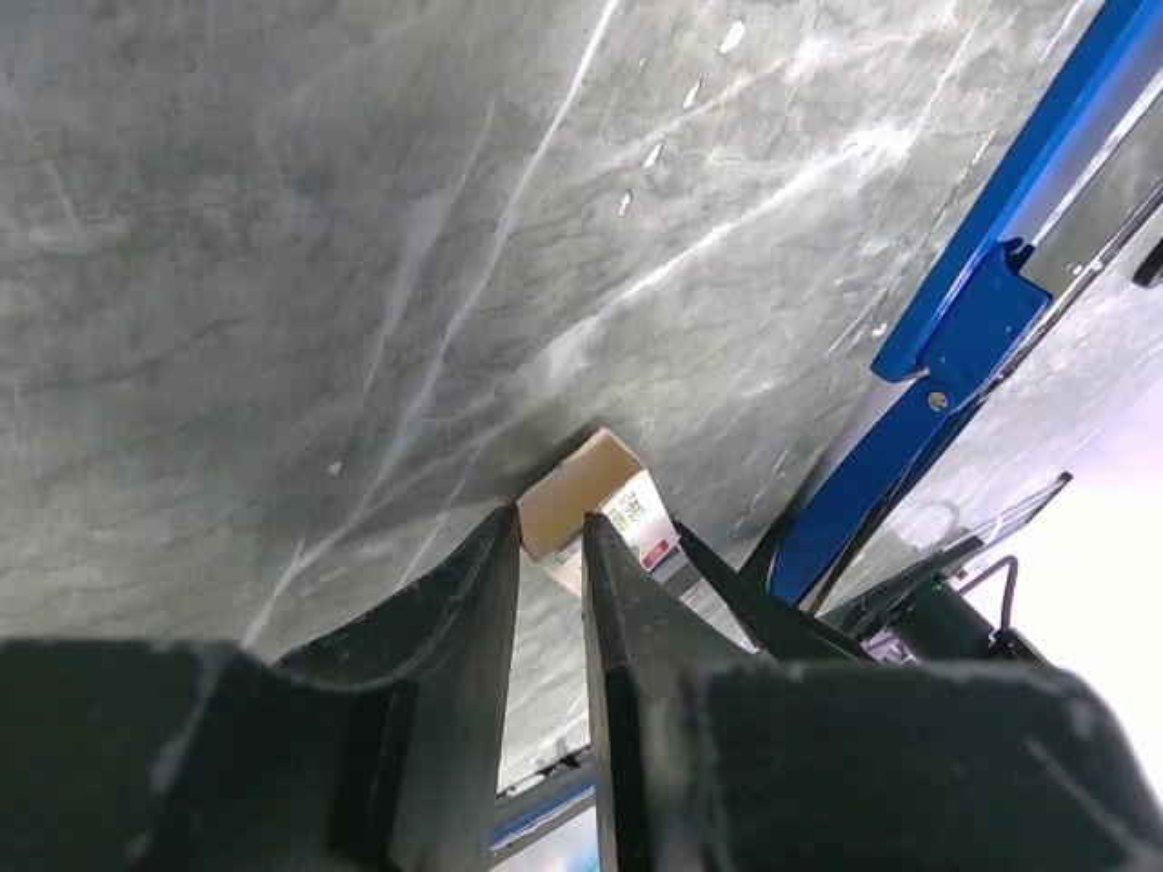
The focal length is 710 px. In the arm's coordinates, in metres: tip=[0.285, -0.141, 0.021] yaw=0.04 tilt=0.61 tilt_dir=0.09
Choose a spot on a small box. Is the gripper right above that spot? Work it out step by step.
Small box: pixel (604, 476)
Going straight down, the gripper lands at: (543, 515)
Gap right in the image ≈ 0.015 m
Gap up in the image ≈ 0.004 m
Image right, in the arm's axes = (cos(yaw), sin(yaw)) = (cos(0.04), sin(0.04)) = (0.999, 0.040)
Image up, in the arm's axes = (-sin(yaw), cos(yaw)) = (-0.040, 0.999)
Move = gap right * image right + gap up * image up = 0.015 * (0.999, 0.040) + 0.004 * (-0.040, 0.999) = (0.015, 0.005) m
Goal = tip + move = (0.285, -0.141) + (0.015, 0.005) = (0.300, -0.136) m
Distance to move = sqrt(0.015^2 + 0.005^2) = 0.016 m
Lined up (within 0.02 m)? 0.016 < 0.02, so yes
